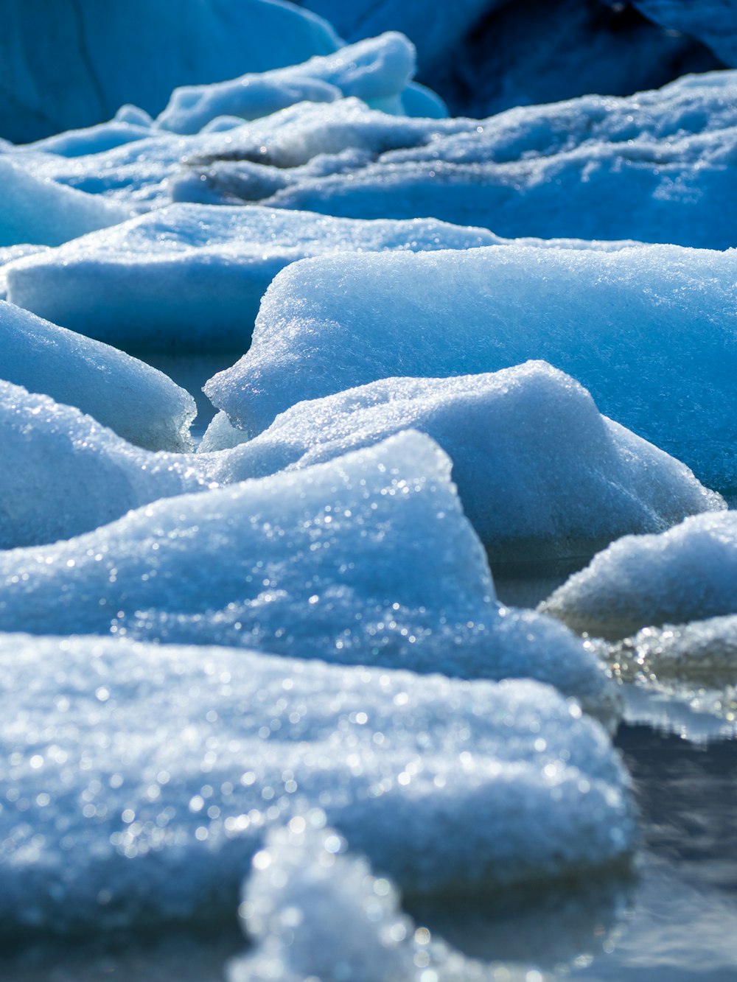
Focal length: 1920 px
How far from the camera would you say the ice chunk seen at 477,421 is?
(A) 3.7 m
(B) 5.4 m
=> A
